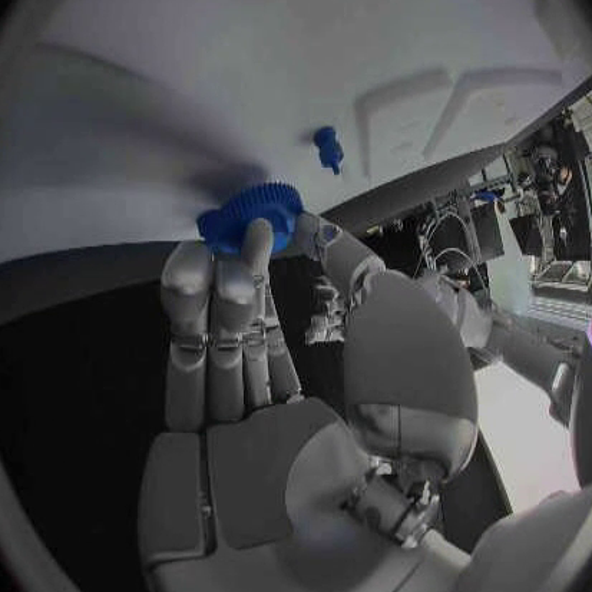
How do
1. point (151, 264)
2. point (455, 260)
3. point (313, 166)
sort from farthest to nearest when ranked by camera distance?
1. point (455, 260)
2. point (151, 264)
3. point (313, 166)

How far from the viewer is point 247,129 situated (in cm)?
7.3

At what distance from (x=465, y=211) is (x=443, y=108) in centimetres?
141.8

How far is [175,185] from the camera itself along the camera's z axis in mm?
85

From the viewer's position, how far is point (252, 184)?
124 mm

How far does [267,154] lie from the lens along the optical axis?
0.317ft

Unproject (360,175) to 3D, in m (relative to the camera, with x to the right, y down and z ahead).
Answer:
(0.065, -0.098, 0.175)

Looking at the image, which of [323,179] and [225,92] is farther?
[323,179]

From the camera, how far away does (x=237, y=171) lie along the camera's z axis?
101mm

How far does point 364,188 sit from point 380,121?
14.1 centimetres

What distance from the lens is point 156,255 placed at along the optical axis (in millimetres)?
165

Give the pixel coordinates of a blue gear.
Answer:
[251,214]

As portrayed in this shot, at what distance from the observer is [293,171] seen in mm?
127

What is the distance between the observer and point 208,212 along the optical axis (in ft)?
0.426

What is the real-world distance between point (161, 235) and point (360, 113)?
15.1 cm

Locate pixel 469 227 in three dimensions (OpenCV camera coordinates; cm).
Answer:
(116.5, -36.5, 94.3)

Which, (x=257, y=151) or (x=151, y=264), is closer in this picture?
(x=257, y=151)

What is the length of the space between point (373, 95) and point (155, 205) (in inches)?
4.96
